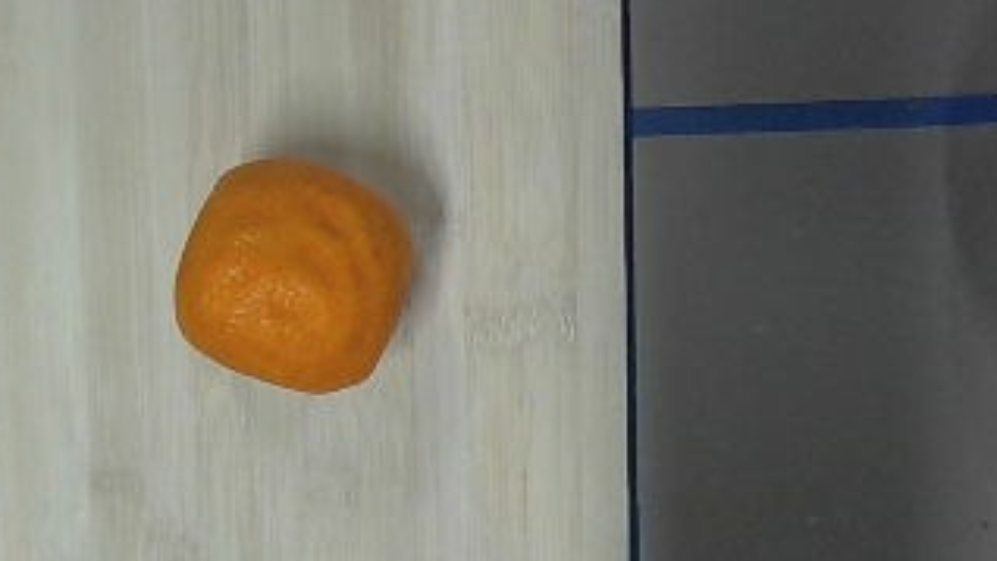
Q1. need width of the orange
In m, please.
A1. about 0.068m

